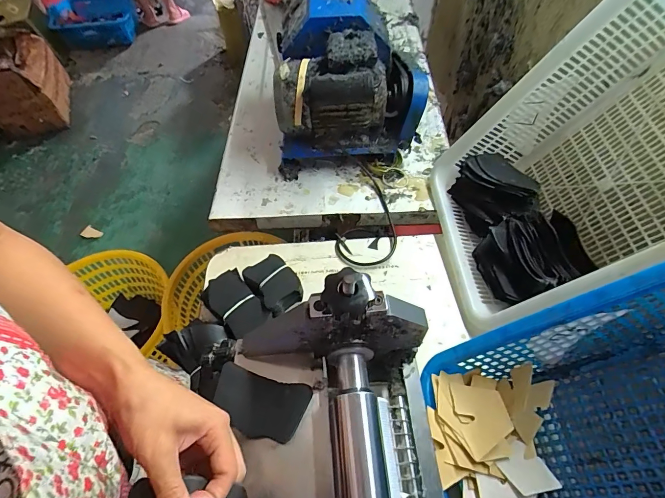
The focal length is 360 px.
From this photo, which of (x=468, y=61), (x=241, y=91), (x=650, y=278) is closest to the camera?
(x=650, y=278)

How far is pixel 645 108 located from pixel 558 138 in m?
0.123

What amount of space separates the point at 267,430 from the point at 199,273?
100.5cm

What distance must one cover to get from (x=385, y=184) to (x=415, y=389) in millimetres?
452

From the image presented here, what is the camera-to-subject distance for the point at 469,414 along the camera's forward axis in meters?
0.466

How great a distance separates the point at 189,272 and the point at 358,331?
103.9 centimetres

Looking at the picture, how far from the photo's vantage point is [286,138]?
0.756 meters

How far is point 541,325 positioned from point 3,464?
1.509ft

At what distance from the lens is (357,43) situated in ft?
2.097

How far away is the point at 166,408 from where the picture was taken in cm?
26.4

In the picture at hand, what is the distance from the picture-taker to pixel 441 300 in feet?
2.068

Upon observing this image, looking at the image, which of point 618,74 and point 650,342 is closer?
point 650,342

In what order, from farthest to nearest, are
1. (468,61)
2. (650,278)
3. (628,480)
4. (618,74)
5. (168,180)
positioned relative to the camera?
(168,180) → (468,61) → (618,74) → (628,480) → (650,278)

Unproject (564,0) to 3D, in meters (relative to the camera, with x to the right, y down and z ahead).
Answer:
(0.507, -0.542, 0.796)

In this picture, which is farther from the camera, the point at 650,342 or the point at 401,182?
the point at 401,182

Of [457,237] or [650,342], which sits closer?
[650,342]

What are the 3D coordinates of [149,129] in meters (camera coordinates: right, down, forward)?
(-1.088, -0.712, 2.170)

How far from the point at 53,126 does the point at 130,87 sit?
20.99 inches

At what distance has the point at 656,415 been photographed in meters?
0.409

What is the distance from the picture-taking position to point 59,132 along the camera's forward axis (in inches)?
85.06

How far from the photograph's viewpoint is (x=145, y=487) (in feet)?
0.827

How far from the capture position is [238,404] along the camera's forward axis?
0.360 metres

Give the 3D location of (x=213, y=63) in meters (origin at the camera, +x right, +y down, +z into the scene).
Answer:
(-0.806, -1.261, 2.475)
